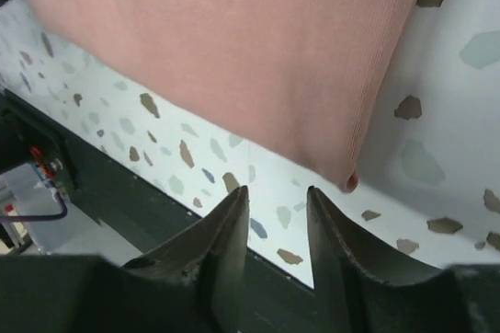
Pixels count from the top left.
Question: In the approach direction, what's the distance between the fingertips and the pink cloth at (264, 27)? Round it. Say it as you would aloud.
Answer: One inch.

